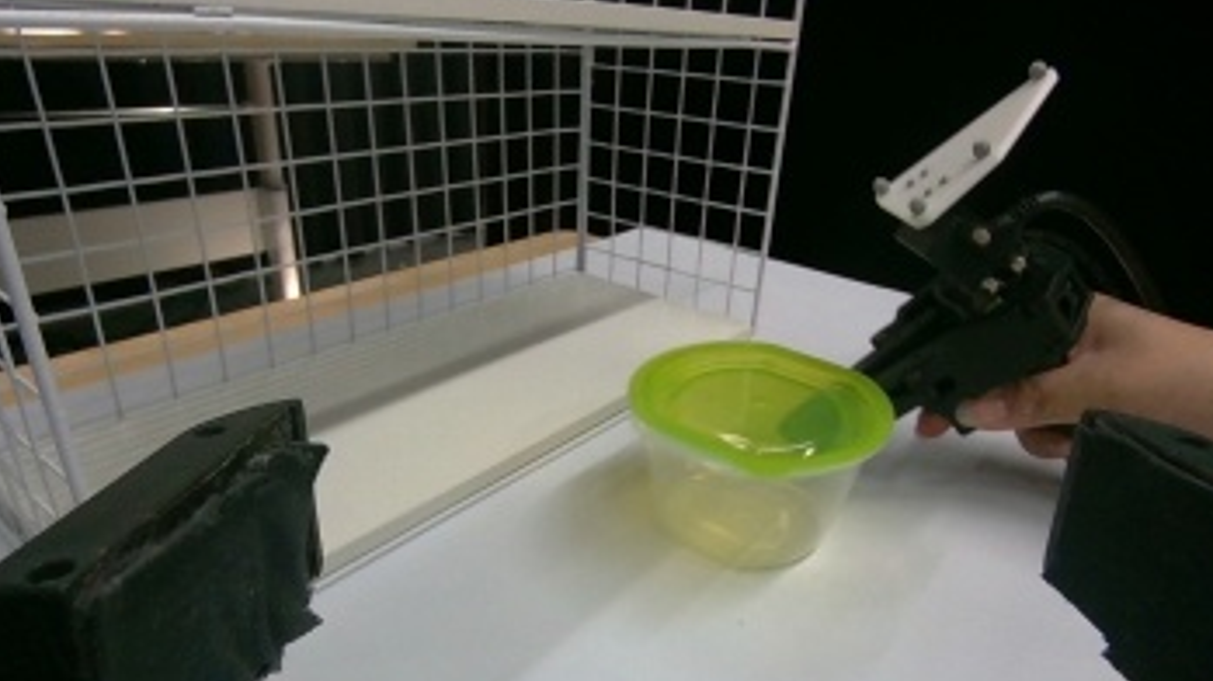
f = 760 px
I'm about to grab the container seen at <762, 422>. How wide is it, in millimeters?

97 mm

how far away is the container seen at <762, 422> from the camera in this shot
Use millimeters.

351 mm

